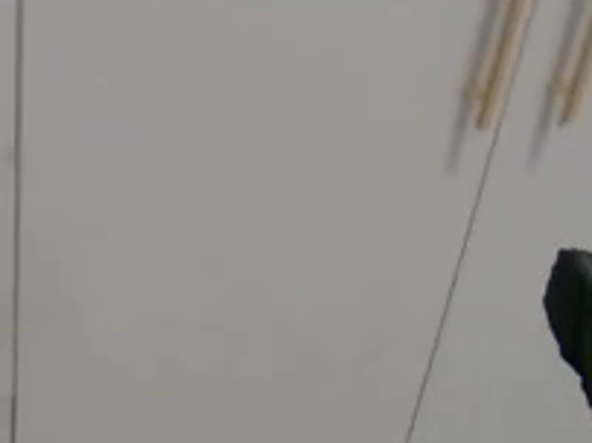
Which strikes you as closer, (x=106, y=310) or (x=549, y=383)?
(x=106, y=310)

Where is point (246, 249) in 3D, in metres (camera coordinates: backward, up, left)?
(-0.782, -0.023, 0.043)

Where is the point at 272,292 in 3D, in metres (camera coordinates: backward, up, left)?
(-0.817, -0.061, 0.023)

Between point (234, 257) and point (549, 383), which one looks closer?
point (234, 257)

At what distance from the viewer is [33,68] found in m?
0.632

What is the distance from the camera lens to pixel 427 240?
2.826 ft

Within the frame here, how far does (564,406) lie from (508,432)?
0.067 meters

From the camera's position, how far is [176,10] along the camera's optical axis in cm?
65.5

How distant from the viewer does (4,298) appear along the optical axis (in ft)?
2.315

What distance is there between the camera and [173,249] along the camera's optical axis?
752 mm

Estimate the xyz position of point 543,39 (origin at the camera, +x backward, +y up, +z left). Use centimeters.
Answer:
(-80.0, 14.0, -18.6)

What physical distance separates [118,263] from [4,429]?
179 millimetres

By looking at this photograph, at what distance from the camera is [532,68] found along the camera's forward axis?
81.0 cm

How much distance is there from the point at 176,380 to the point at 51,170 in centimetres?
24.0

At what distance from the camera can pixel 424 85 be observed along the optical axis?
777mm

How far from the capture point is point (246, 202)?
0.759 metres

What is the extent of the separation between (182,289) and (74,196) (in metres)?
0.132

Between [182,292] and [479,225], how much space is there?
0.275m

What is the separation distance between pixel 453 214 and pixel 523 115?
3.87 inches

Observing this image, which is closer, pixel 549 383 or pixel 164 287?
pixel 164 287

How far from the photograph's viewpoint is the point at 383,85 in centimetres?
76.0
